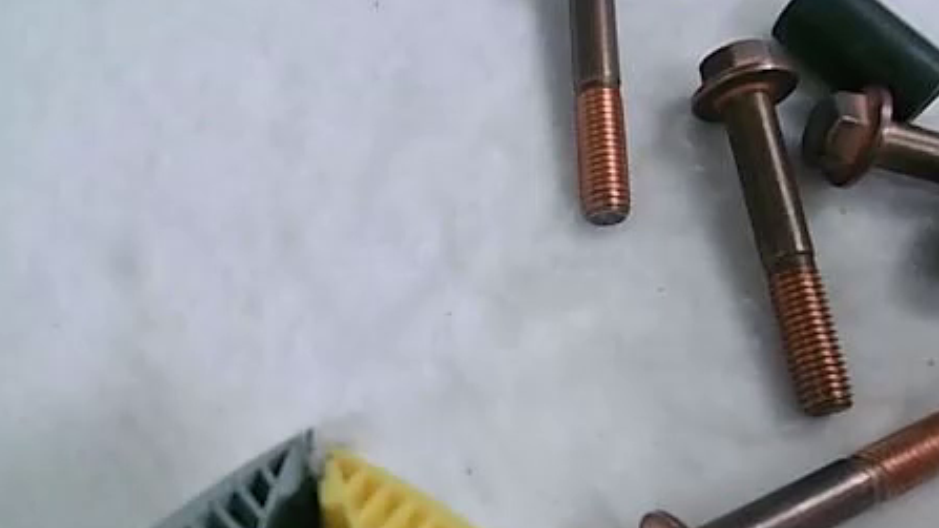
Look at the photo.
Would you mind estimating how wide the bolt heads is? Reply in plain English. I'd put it at 0.013 meters.
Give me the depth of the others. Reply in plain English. Depth: 0.183 meters.
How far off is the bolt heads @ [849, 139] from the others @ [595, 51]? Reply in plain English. Roughly 0.049 meters.
